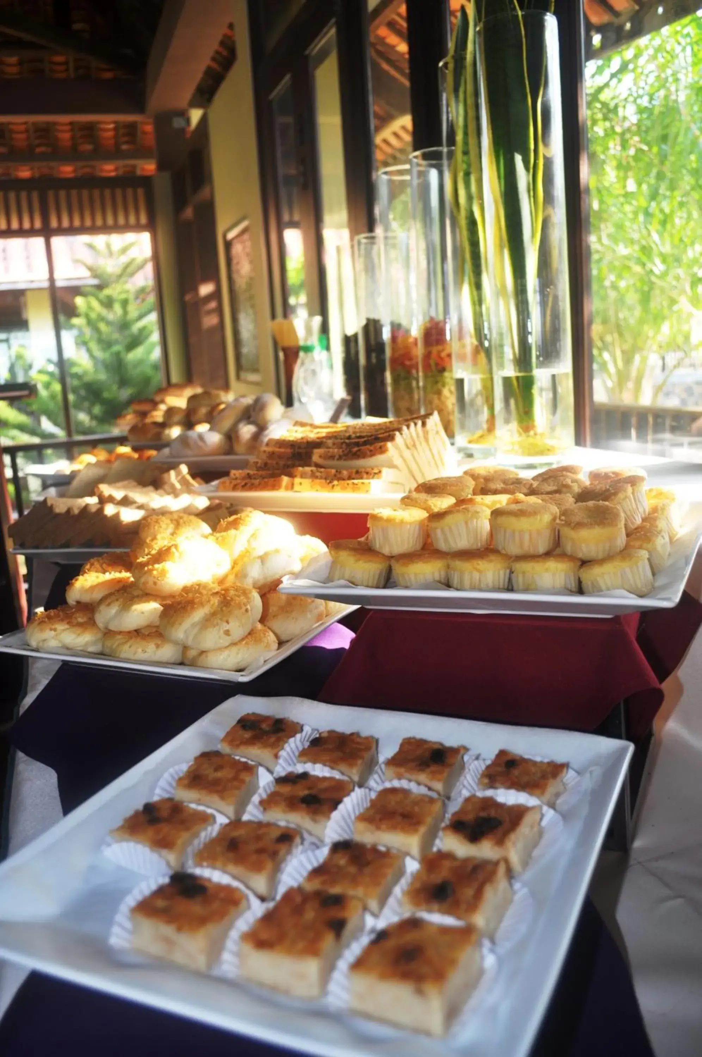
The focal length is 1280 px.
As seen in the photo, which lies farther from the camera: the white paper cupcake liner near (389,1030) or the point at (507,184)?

the point at (507,184)

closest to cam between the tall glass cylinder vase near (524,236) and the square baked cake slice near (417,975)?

the square baked cake slice

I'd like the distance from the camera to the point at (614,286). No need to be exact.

1454 millimeters

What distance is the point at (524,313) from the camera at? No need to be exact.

1186 millimeters

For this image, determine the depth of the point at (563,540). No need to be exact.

844 millimeters

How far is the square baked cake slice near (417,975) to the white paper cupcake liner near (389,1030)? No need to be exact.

27 millimeters

